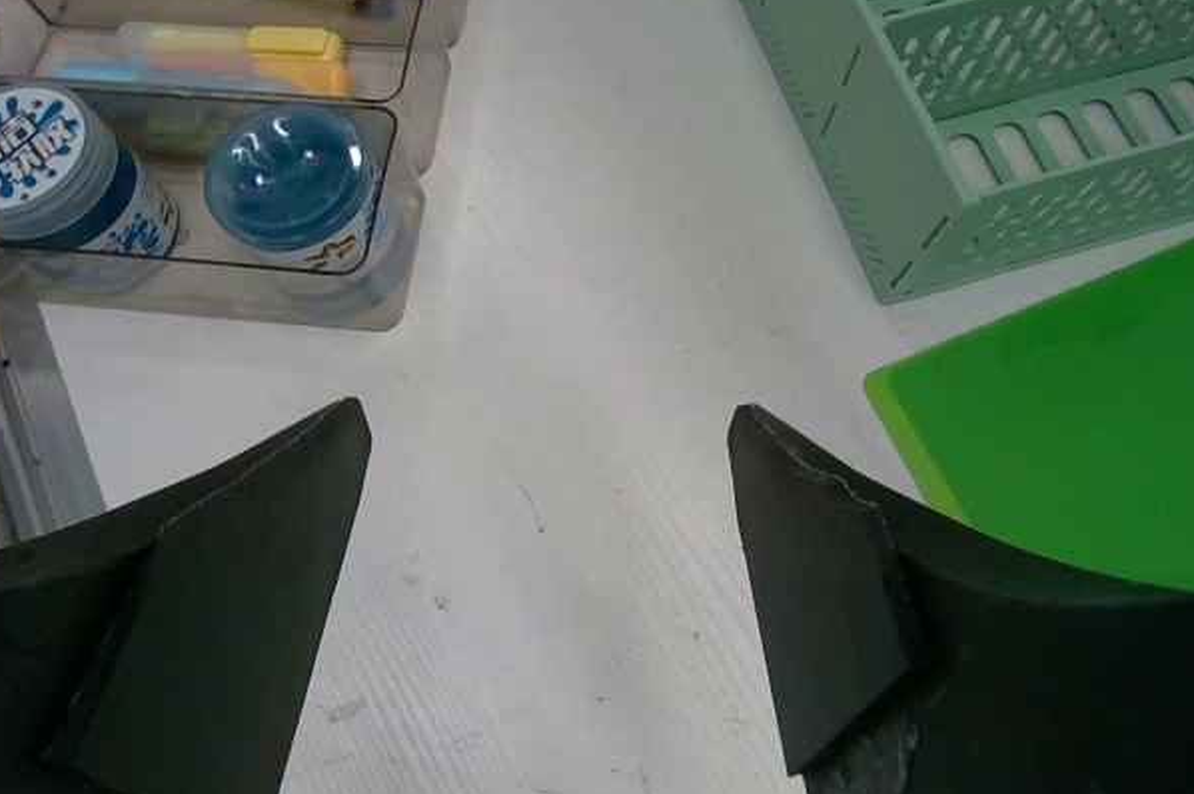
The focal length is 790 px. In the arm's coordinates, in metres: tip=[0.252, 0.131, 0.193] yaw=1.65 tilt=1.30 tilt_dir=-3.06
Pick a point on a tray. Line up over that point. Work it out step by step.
Tray: pixel (1079, 415)
Where the gripper would land: (567, 556)
Error right in the picture ≈ 0.215 m
Error up in the picture ≈ 0.057 m
Picture right, in the arm's axes = (cos(yaw), sin(yaw)) = (cos(1.65), sin(1.65)) = (-0.079, 0.997)
Picture up, in the arm's axes = (-sin(yaw), cos(yaw)) = (-0.997, -0.079)
Move = error right × picture right + error up × picture up = 0.215 × (-0.079, 0.997) + 0.057 × (-0.997, -0.079) = (-0.074, 0.210) m
New position = tip + move = (0.252, 0.131) + (-0.074, 0.210) = (0.178, 0.341) m
Distance to move = √((-0.074)² + 0.210²) = 0.223 m
Lined up before moving (within 0.02 m)? 0.223 ≥ 0.02, so no
